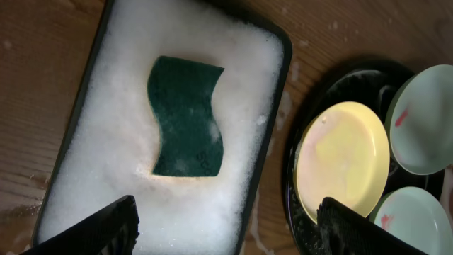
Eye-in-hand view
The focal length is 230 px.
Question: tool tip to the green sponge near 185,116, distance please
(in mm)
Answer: 141 mm

